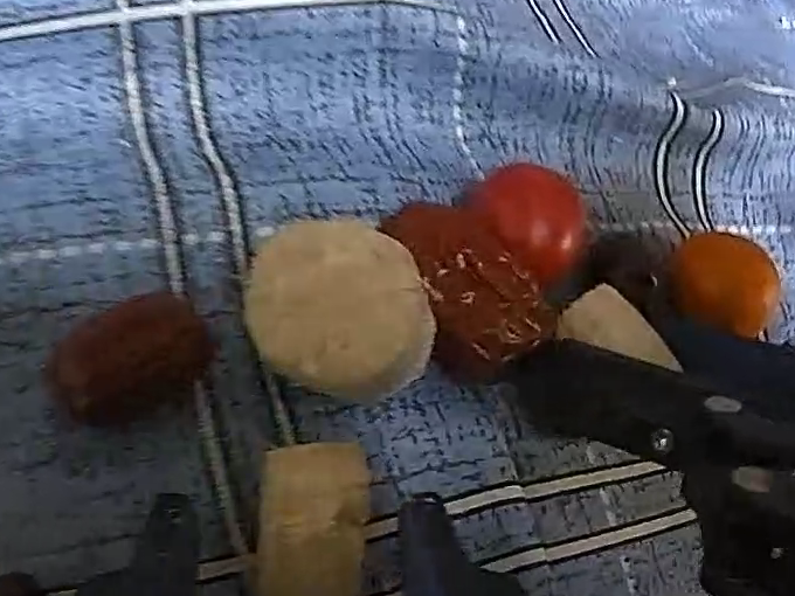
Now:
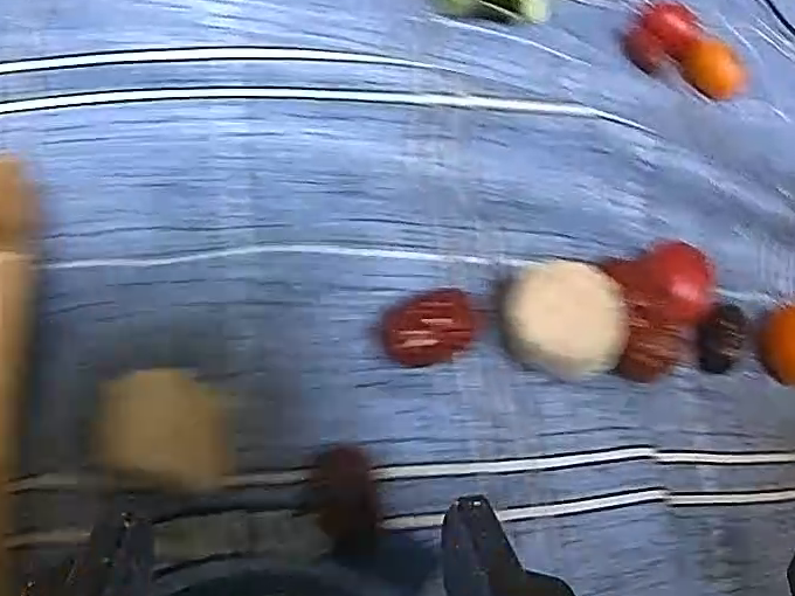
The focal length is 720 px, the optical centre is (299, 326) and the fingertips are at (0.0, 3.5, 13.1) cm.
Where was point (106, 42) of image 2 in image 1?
out of view
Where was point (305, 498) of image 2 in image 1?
out of view
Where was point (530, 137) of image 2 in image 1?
[289, 45]
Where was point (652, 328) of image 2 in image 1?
[494, 303]
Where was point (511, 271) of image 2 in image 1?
[254, 247]
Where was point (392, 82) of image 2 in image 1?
[79, 0]
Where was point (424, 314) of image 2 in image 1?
[114, 336]
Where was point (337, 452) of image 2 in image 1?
out of view
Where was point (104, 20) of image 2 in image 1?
out of view
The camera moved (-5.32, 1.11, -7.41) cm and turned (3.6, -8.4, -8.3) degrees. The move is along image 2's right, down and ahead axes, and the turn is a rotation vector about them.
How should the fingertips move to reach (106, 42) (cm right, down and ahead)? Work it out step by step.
Match in image 1: out of view, so can't triangulate
Depth ≈ 22.9 cm
Right of the camera ≈ -6.7 cm
Down from the camera ≈ -9.8 cm
Offset = (right, down, depth) − fingertips = (-6.7, -9.8, 22.9) − (0.0, 3.5, 13.1) = (-6.7, -13.3, 9.8) cm
Between the fingers? no
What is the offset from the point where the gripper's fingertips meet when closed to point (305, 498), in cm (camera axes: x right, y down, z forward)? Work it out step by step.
Match in image 1: out of view, so can't triangulate
Depth ≈ 18.7 cm
Right of the camera = (x − centre x) × depth ÷ focal length = (305 − 299) × 18.7 ÷ 720 = 0.2 cm
Down from the camera = (y − centre y) × depth ÷ focal length = (498 − 326) × 18.7 ÷ 720 = 4.5 cm
Offset = (right, down, depth) − fingertips = (0.2, 4.5, 18.7) − (0.0, 3.5, 13.1) = (0.2, 1.0, 5.6) cm
Between the fingers? no
